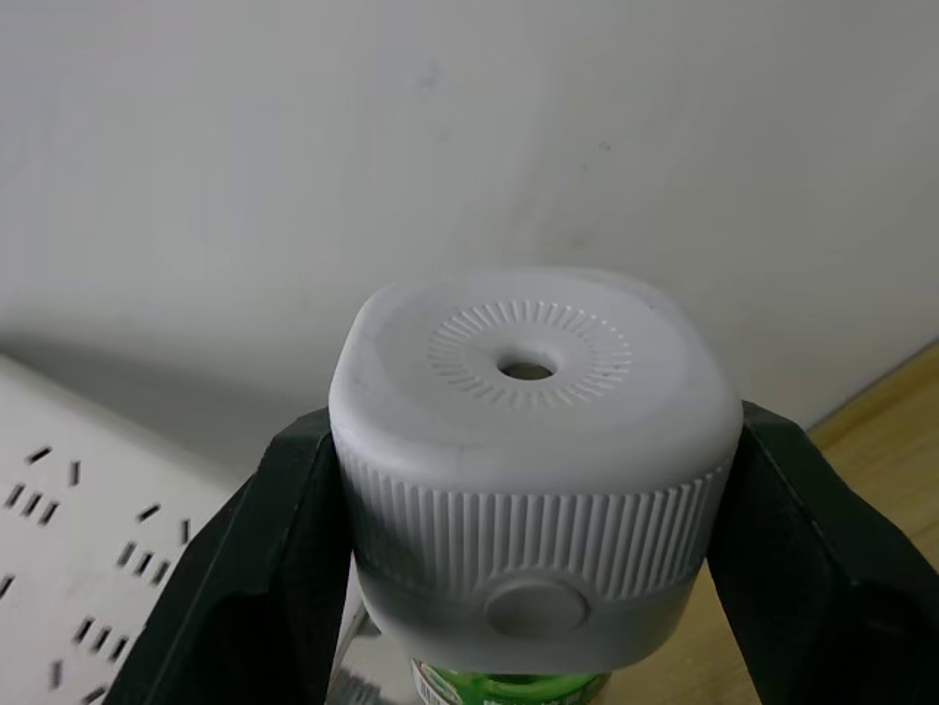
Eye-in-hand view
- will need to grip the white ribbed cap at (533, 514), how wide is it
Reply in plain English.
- 0.049 m, roughly.
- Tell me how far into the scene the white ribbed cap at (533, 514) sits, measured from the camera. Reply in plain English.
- About 0.066 m from the camera.
